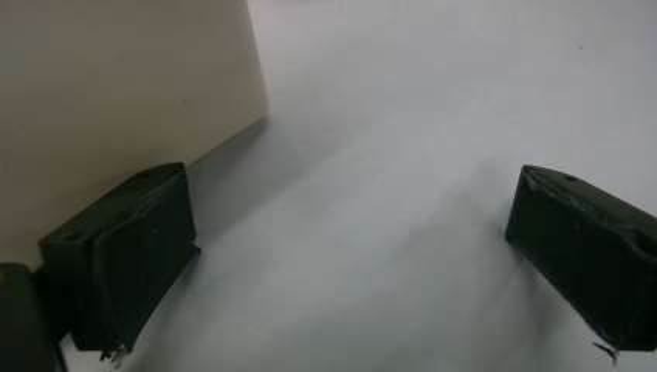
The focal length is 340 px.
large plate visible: False.
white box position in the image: column 116, row 86
